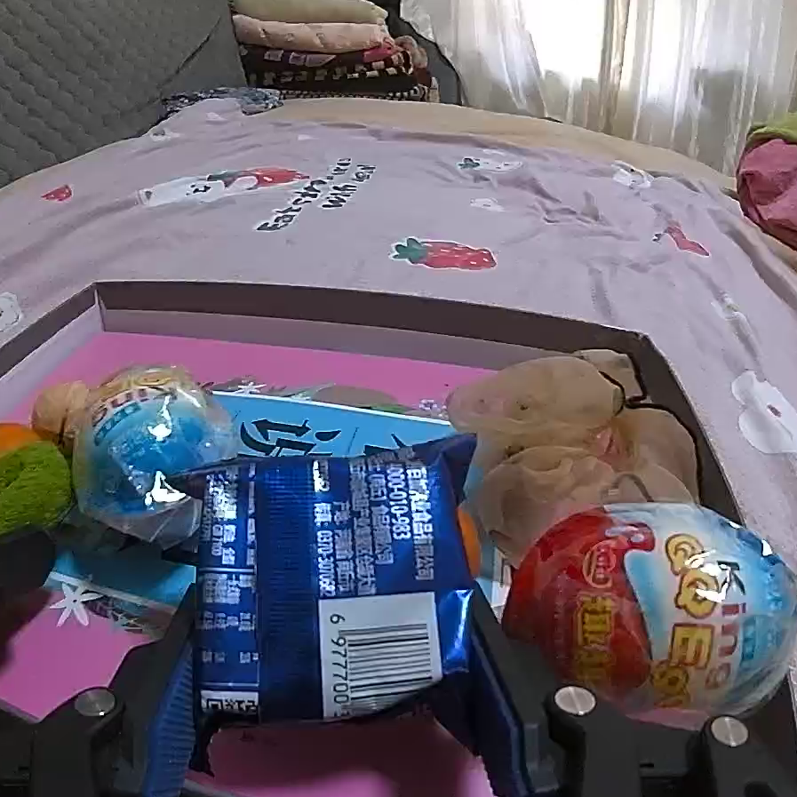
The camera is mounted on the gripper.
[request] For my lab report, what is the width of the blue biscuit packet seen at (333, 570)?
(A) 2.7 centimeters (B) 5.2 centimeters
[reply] (B) 5.2 centimeters
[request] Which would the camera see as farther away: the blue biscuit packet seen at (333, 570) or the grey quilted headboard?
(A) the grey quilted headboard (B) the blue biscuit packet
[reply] (A) the grey quilted headboard
